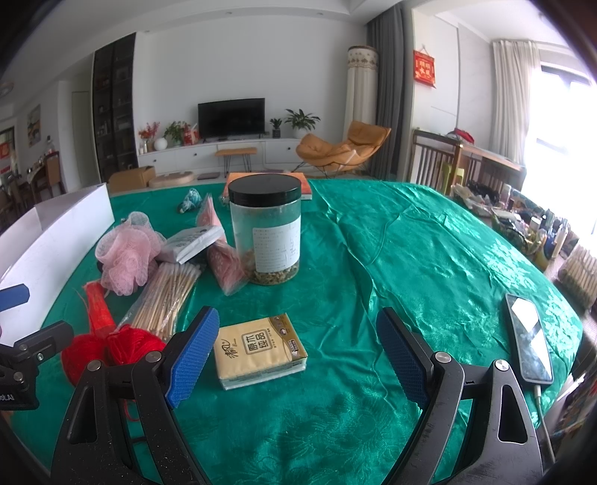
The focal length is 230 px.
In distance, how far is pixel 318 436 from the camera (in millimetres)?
126

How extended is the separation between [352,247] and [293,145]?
2604 mm

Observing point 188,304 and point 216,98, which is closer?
point 188,304

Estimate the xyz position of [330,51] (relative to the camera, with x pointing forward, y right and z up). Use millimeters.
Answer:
(2087, 438, 2455)

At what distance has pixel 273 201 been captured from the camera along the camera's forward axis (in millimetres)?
222

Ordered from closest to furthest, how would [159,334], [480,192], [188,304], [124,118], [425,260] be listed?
[159,334] < [188,304] < [425,260] < [480,192] < [124,118]

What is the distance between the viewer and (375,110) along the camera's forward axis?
7.539 feet

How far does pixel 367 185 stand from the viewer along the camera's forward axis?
0.633 metres

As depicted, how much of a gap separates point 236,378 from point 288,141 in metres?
2.815

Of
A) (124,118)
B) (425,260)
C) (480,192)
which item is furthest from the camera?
(124,118)

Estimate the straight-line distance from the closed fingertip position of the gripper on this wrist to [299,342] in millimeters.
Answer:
63

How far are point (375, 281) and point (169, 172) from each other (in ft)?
9.881

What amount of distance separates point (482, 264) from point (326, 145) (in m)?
2.124

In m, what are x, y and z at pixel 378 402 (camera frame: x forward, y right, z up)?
(0.147, 0.068, -0.127)

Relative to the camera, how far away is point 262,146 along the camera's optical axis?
8.443 feet

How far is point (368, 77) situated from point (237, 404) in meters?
2.974

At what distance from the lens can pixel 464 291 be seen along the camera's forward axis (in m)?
0.256

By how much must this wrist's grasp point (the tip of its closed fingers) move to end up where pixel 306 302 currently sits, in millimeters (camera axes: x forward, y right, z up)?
(121, 11, -25)

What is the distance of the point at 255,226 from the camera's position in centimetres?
23.3

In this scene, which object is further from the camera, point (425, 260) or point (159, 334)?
point (425, 260)

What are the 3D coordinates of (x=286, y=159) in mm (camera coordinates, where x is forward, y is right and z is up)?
(2698, -112, 1073)

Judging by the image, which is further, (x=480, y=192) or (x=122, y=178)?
(x=122, y=178)

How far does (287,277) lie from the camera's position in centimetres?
27.8

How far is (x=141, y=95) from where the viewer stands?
2.003 m

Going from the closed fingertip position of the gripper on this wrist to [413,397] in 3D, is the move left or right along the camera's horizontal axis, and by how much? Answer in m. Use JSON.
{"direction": "right", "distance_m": 0.042}

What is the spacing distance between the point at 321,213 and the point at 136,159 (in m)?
3.125

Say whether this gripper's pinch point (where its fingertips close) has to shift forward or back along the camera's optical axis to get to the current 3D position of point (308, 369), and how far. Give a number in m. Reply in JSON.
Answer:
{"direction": "forward", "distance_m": 0.049}
